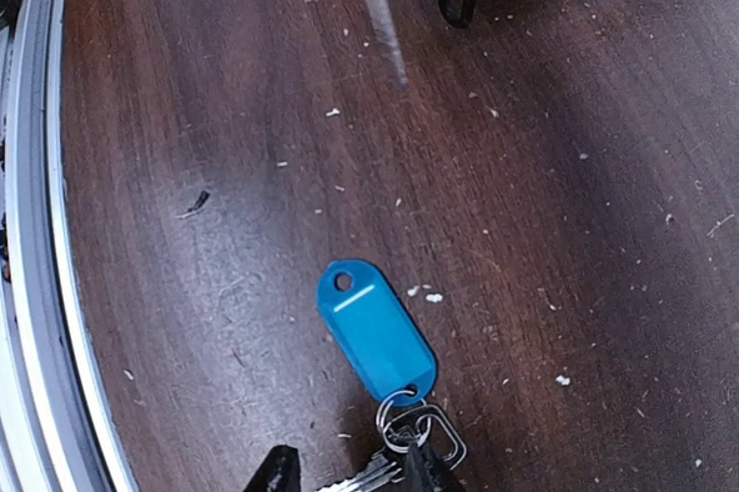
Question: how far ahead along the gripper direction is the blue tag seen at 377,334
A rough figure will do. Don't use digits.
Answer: Four centimetres.

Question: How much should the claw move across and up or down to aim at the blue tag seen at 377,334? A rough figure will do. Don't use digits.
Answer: One centimetre to the right, one centimetre up.

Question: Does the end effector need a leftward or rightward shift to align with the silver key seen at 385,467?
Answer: Right.

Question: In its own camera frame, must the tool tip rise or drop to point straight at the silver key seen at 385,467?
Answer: Down.

